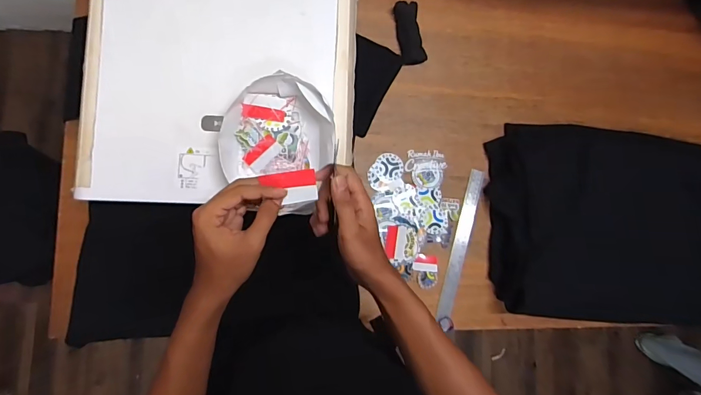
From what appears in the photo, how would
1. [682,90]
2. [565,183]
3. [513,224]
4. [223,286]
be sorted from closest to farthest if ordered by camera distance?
[223,286] → [513,224] → [682,90] → [565,183]

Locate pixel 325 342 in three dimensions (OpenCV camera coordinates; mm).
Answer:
(-37, 202, 550)

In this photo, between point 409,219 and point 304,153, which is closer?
point 304,153

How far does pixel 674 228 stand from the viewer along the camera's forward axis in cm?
109.1

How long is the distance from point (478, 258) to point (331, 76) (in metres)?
0.470

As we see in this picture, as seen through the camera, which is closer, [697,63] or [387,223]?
[387,223]

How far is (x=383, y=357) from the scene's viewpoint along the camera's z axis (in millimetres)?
528

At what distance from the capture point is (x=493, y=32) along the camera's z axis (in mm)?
841

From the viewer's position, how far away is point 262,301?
56.4 centimetres

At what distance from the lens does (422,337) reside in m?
0.458

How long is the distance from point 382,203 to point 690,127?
0.741m

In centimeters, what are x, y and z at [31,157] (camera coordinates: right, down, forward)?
(-83.5, -10.5, 97.0)

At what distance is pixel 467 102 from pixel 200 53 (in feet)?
1.739

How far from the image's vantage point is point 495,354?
1.641 metres

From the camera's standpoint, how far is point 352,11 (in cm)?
62.8

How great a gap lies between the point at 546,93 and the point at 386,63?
0.350m

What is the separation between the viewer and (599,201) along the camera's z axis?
1.300 meters

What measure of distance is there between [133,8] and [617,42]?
95.4 centimetres

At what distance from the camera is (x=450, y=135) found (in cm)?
81.4

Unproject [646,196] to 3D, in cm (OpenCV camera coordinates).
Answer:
(82.3, -0.6, 114.7)

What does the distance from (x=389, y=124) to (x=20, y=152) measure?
0.939 metres

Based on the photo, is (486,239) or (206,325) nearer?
(206,325)

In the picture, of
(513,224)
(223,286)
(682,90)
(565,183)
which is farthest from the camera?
(565,183)
